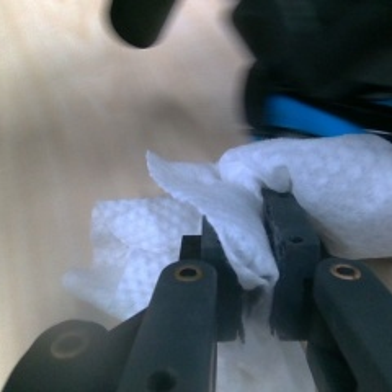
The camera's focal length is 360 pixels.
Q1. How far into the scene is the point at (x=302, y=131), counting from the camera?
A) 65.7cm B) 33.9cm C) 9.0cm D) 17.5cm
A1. C

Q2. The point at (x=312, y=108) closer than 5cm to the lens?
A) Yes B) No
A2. B

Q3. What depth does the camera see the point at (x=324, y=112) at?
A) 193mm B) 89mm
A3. B

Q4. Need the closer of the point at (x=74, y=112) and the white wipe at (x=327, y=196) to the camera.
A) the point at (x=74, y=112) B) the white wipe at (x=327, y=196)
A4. B

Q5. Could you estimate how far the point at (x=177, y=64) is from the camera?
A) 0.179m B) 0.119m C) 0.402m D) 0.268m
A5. A

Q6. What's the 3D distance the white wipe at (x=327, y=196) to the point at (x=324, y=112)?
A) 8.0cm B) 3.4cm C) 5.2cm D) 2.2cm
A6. D

